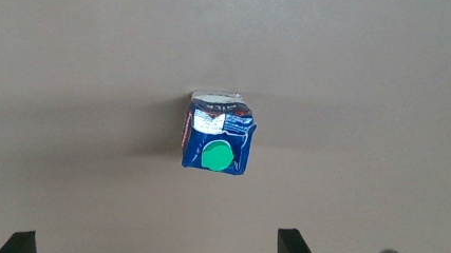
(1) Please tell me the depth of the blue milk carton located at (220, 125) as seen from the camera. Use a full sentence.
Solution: The blue milk carton lies at roughly 42.6 cm from the camera.
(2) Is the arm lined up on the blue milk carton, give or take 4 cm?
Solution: no
